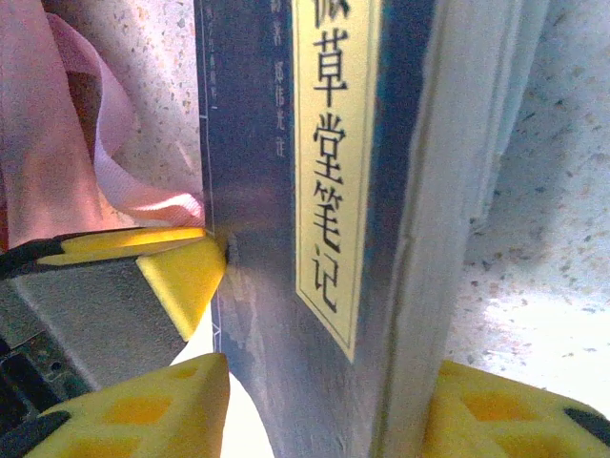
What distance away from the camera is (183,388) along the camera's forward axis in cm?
7.2

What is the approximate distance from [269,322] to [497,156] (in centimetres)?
8.4

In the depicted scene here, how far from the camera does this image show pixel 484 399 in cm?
6.9

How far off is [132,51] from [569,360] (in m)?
0.211

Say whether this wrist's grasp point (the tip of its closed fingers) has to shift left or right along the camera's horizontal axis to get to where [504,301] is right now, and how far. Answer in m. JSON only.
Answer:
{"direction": "right", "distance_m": 0.060}

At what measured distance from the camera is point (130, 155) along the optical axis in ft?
0.641

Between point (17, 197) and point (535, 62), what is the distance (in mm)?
210

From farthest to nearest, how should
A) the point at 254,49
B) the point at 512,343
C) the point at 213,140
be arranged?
1. the point at 213,140
2. the point at 512,343
3. the point at 254,49

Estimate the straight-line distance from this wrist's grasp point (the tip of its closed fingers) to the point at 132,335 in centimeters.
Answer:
6.7

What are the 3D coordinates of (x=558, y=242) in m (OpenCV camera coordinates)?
(0.071, 0.003, 0.104)

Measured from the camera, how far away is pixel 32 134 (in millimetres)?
168

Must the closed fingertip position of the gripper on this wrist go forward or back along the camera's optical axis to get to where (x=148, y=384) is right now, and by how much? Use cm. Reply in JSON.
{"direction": "back", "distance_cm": 1.9}

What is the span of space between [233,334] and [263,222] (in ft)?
0.253

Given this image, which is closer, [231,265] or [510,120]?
[510,120]

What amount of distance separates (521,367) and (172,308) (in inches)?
4.57

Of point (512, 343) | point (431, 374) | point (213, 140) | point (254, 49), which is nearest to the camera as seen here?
point (431, 374)

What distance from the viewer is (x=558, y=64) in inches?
3.66

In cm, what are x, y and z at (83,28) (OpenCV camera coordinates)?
(-11.3, -10.4, 18.8)

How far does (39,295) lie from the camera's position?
0.112 m

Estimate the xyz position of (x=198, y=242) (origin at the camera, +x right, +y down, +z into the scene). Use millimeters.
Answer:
(-41, 4, 143)

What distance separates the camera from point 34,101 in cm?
16.5

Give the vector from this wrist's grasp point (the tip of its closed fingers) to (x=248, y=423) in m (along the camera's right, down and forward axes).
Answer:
(-0.033, 0.069, 0.110)

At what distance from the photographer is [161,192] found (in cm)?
18.5

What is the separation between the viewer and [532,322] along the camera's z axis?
0.370 ft

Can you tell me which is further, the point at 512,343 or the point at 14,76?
the point at 14,76

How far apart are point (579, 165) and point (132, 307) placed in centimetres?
13.7

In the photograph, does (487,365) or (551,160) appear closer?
(551,160)
